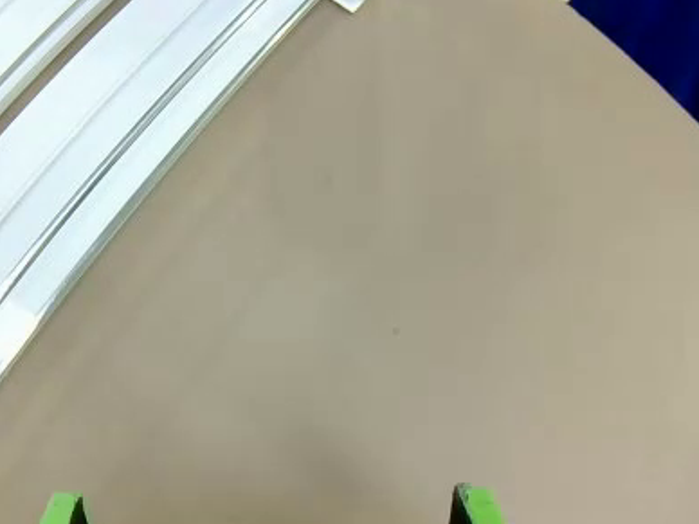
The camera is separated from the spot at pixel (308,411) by 25.5 cm.
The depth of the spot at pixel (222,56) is 27.7 cm.
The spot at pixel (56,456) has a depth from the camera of 22.5 cm.
